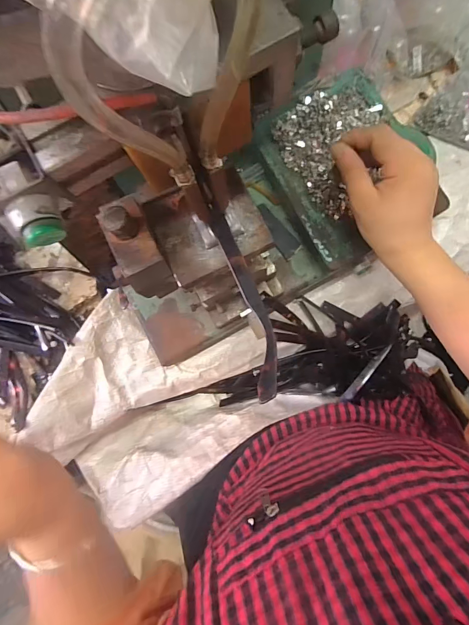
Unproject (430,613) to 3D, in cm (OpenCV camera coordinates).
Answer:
(10.5, 16.1, 18.6)

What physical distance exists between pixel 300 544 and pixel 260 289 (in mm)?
227

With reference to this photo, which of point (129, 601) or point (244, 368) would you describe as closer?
point (129, 601)

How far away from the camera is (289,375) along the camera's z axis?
51.4 cm

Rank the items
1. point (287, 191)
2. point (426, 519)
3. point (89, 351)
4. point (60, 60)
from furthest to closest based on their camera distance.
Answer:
point (89, 351)
point (287, 191)
point (426, 519)
point (60, 60)

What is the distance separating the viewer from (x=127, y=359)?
18.07 inches

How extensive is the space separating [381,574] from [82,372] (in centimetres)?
37.3

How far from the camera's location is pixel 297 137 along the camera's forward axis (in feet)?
1.325

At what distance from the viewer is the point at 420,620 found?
183 mm

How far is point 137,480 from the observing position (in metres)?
0.498

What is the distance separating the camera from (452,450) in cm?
30.0

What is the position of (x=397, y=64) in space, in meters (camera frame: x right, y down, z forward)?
(0.230, -0.350, 0.478)

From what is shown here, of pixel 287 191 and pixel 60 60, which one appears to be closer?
pixel 60 60

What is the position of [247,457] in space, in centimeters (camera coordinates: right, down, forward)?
(1.5, 16.9, 41.0)

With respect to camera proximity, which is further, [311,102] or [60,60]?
[311,102]

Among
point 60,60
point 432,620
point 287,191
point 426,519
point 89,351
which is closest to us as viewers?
point 60,60

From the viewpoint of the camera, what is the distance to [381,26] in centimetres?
42.6

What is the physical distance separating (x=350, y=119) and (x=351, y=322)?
247 millimetres

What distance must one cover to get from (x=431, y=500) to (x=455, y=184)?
412mm

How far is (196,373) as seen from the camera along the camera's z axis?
1.500 ft

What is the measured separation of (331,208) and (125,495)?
1.532 feet

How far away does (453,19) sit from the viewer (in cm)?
47.2

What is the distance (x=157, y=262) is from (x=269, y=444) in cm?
26.6
